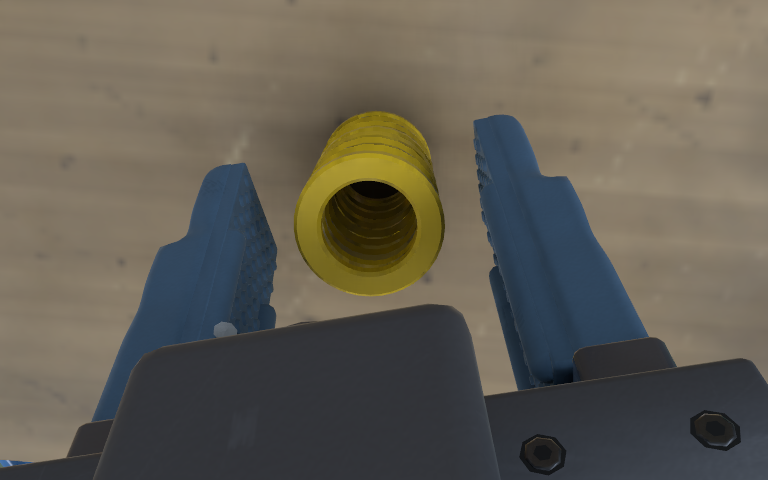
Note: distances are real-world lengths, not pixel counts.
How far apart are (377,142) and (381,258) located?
0.028 m

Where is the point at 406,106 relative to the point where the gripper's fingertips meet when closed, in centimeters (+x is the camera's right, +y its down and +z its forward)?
(1.0, -2.7, 2.9)

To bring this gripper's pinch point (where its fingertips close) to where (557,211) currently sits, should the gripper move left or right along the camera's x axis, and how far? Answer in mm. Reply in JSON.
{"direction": "right", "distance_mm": 35}

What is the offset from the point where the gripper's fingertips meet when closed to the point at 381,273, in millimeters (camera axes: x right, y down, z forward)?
(3, 20, -17)

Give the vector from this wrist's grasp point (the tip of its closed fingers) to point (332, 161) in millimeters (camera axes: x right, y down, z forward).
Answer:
(-7, -4, -25)

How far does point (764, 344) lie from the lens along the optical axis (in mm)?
212

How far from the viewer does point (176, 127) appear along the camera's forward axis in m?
0.190

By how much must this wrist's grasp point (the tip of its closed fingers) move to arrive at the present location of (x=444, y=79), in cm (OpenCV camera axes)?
(2.1, -3.4, 2.6)

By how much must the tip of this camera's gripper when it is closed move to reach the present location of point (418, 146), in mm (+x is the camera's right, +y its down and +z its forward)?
(13, -11, 7)

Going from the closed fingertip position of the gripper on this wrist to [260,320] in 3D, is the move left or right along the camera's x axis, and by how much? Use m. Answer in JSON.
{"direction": "left", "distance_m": 0.023}

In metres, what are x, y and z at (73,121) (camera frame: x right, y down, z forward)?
(-0.094, -0.036, 0.190)

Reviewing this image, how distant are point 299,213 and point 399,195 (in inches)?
2.42

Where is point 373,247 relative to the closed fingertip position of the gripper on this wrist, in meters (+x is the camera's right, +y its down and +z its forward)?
(0.001, 0.015, 0.002)

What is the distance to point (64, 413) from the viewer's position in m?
0.226

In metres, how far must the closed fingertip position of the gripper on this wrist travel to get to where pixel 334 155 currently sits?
0.019

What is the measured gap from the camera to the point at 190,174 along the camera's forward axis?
7.68 inches

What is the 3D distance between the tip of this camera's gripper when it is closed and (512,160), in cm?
4.2

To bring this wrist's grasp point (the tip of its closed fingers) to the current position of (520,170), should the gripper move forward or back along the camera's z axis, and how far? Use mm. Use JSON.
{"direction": "back", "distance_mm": 32}

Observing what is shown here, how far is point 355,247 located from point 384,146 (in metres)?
0.027

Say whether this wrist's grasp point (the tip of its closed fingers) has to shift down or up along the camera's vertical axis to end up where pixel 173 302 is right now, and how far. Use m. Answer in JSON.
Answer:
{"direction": "down", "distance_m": 0.024}
